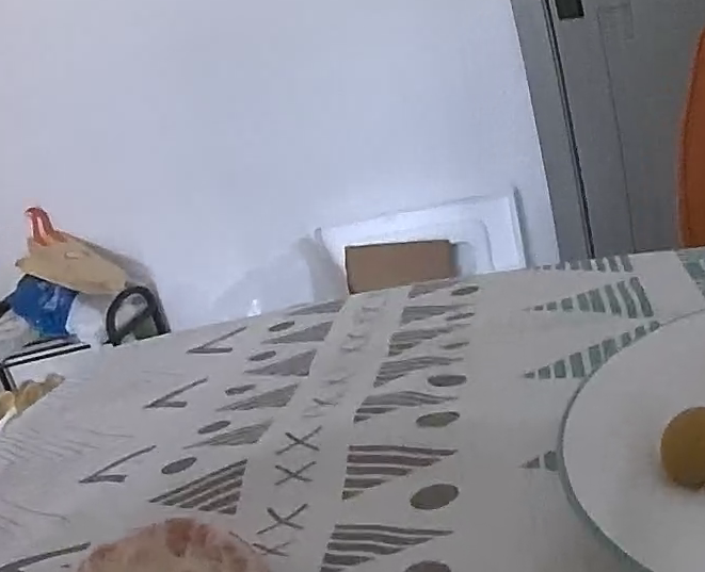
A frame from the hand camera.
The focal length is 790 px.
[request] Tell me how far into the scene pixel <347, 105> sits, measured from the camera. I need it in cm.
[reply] 176 centimetres
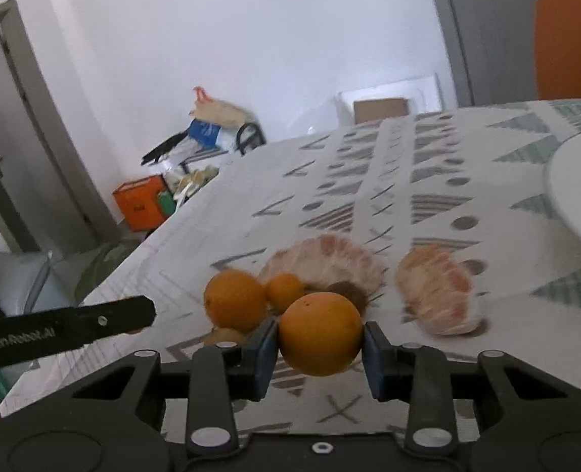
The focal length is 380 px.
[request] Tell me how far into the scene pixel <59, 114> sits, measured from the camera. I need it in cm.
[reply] 220 centimetres
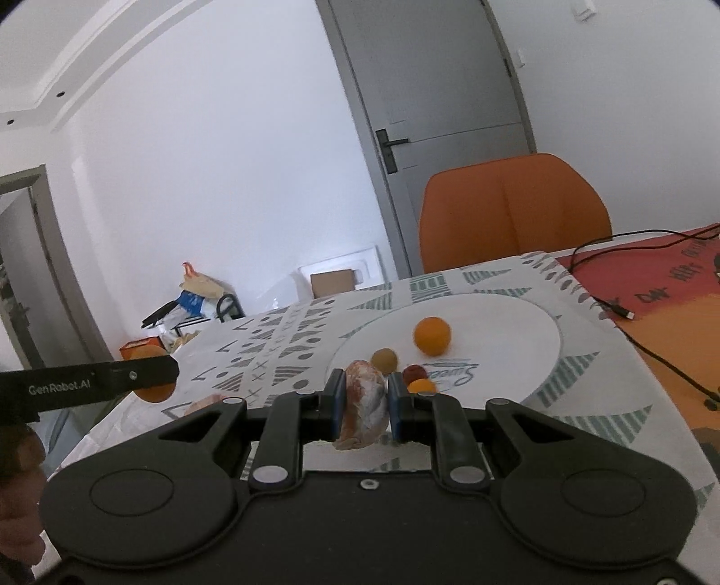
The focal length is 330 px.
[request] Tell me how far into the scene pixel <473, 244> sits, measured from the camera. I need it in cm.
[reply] 74 centimetres
